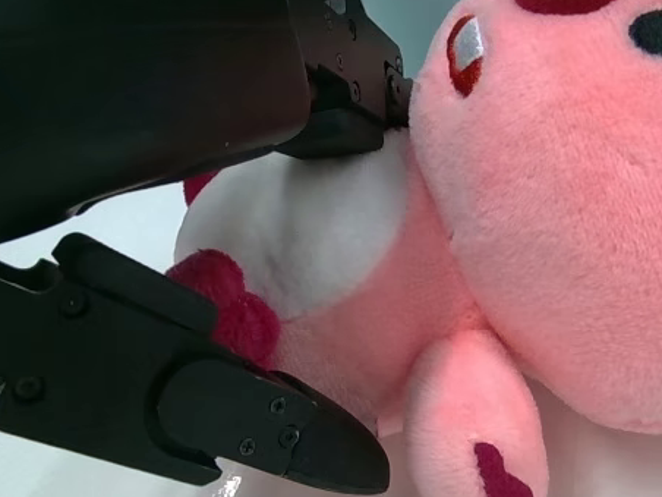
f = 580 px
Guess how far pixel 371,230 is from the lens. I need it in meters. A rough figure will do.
Approx. 0.12m.
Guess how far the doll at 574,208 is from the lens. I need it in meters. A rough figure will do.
Approx. 0.10m.
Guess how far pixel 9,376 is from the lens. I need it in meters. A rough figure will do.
Approx. 0.08m.
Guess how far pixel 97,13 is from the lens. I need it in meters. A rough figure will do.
Approx. 0.07m.
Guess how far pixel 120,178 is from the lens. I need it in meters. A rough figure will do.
Approx. 0.07m.
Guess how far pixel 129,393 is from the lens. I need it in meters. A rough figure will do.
Approx. 0.09m.
